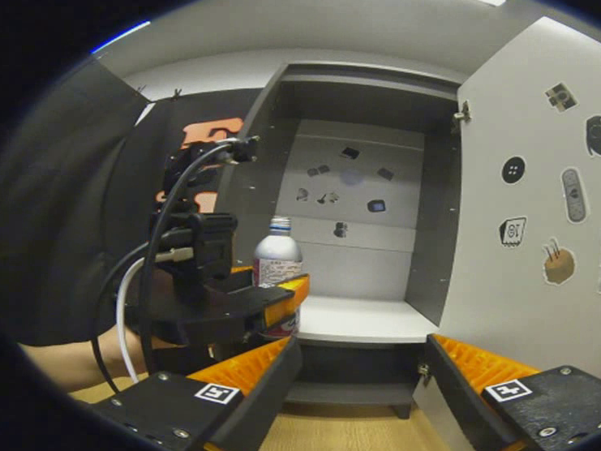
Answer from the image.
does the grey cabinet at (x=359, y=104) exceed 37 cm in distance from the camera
yes

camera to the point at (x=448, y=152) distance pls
~45.6 cm

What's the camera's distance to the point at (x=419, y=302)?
~49.3 cm

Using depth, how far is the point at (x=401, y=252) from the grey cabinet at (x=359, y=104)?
~47.3 cm

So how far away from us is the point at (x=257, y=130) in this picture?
~40.7 cm

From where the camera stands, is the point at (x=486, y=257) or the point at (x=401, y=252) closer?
the point at (x=486, y=257)

